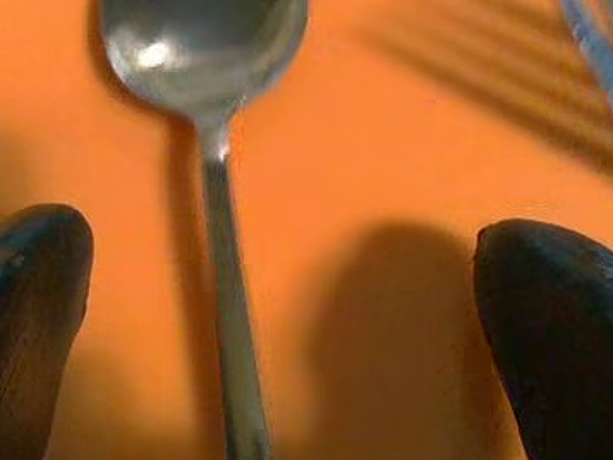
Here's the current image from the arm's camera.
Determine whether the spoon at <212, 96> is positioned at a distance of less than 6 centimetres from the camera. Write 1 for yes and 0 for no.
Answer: 0
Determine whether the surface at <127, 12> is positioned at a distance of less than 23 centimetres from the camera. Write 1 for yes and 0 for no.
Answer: 1
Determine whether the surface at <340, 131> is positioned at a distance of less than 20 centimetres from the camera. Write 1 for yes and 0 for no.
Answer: 1
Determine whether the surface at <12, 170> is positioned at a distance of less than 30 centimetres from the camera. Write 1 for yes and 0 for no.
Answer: 1
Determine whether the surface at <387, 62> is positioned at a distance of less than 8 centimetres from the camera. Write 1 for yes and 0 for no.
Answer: 0
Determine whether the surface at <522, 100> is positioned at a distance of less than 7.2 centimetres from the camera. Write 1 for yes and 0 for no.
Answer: 0
